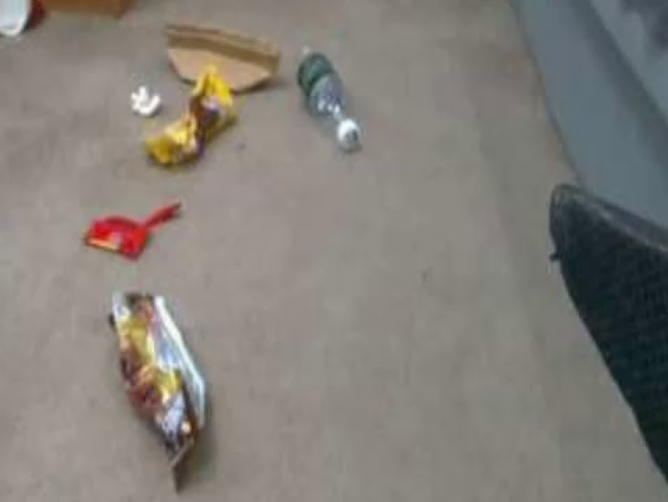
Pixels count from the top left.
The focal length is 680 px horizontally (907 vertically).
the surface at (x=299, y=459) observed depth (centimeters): 61.8
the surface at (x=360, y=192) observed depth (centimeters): 93.0
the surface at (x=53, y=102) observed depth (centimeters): 100.8
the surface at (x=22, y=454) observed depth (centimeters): 57.2
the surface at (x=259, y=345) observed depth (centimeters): 70.8
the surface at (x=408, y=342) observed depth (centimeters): 74.4
